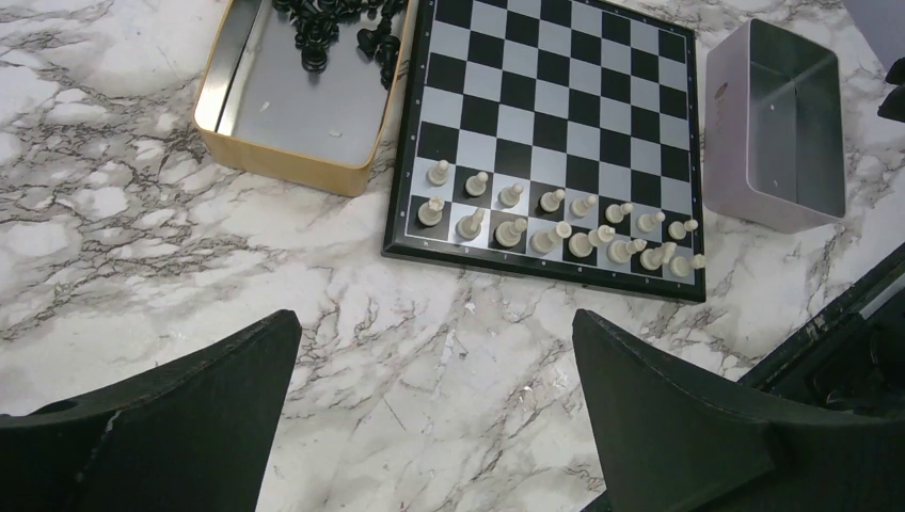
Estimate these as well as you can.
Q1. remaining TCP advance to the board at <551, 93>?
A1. 11.4 in.

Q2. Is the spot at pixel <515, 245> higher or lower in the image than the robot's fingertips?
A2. Higher.

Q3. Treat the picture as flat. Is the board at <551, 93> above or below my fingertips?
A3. Above.

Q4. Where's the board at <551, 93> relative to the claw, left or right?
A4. Right.

